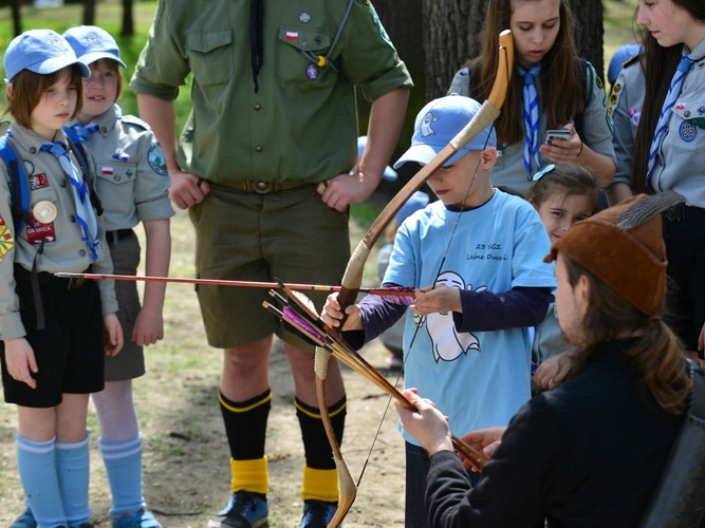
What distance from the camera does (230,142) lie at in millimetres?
3741

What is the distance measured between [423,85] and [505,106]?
18.9ft

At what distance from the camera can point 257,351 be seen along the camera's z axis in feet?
13.0

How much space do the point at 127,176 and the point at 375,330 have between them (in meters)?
1.36

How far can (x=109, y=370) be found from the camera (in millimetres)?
3818

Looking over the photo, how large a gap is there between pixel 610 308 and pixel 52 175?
212cm

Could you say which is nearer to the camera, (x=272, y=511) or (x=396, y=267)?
(x=396, y=267)

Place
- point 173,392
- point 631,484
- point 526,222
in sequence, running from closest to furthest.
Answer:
point 631,484 → point 526,222 → point 173,392

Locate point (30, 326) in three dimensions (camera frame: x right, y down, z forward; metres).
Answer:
(-1.06, 0.21, 3.41)

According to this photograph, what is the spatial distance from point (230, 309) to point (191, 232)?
4.55 meters

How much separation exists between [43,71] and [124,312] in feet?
3.12

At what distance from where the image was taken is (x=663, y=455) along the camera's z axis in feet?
6.47

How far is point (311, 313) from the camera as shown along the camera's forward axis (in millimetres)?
2463

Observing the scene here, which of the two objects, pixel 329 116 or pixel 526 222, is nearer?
pixel 526 222

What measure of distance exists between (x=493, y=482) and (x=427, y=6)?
3025mm

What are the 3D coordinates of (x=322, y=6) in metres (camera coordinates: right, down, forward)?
(-0.11, -0.93, 3.71)

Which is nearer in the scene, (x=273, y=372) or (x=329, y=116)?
(x=329, y=116)

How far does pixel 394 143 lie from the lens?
3881 mm

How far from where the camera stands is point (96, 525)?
401cm

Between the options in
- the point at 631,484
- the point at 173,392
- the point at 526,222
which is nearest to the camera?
the point at 631,484

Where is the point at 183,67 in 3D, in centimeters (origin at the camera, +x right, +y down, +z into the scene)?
(-64, -74, 390)

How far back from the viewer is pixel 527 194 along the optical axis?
3.38m

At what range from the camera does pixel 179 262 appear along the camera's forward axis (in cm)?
753
